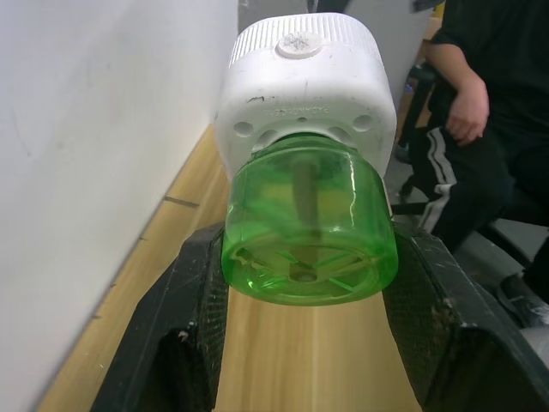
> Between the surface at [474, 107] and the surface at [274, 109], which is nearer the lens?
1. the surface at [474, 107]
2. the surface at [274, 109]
2
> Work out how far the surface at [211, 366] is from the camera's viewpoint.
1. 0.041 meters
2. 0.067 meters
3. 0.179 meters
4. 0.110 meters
2
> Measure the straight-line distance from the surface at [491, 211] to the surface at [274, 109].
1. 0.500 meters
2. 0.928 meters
2
